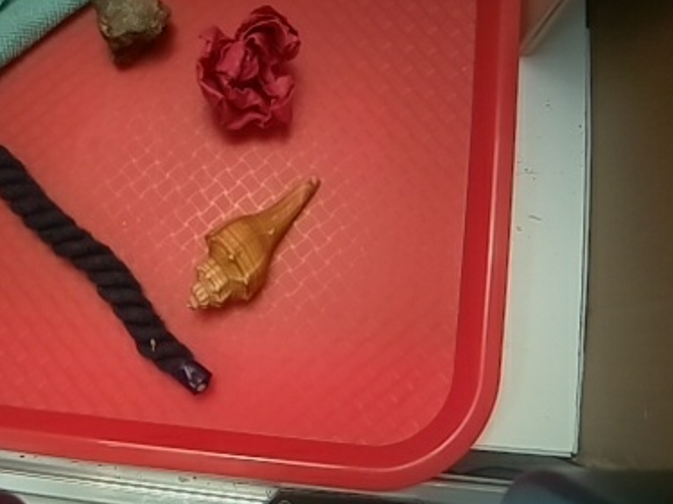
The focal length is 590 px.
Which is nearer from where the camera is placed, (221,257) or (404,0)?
(221,257)

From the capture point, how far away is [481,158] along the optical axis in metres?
0.305

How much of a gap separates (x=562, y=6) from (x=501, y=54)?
35 millimetres

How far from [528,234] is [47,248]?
0.779 ft

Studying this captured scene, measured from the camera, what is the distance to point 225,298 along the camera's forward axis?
0.262 m

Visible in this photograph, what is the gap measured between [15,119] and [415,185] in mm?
204

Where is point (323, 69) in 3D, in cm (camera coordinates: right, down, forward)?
(-0.6, -9.2, 30.9)

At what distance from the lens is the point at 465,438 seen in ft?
0.898

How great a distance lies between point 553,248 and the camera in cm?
30.7

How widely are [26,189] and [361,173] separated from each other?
163 mm

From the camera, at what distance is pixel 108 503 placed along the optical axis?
0.850 feet

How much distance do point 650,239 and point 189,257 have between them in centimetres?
20.3

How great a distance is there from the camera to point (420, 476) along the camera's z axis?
26.9 centimetres

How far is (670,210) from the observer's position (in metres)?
0.249

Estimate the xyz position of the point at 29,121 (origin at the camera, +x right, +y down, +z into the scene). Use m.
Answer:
(-0.154, -0.068, 0.287)

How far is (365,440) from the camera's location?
0.908 feet

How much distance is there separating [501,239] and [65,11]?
24.5 cm

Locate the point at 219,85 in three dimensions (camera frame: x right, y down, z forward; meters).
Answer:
(-0.052, -0.075, 0.269)

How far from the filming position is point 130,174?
287mm

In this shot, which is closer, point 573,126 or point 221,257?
point 221,257
